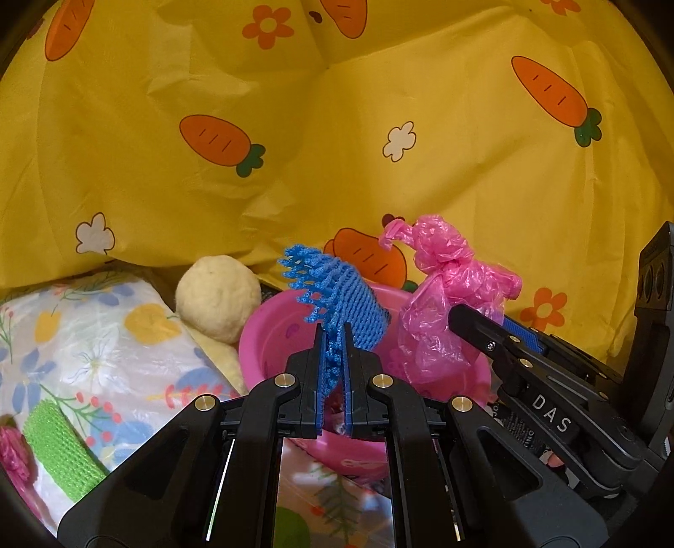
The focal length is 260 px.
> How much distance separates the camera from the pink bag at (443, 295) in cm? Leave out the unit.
14.8
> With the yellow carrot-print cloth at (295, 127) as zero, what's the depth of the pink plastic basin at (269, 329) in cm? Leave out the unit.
-17.4
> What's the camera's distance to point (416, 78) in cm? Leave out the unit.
30.8
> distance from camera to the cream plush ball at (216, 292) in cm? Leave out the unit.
33.4
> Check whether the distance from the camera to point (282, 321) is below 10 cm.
No.
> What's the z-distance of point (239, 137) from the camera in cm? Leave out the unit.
37.9
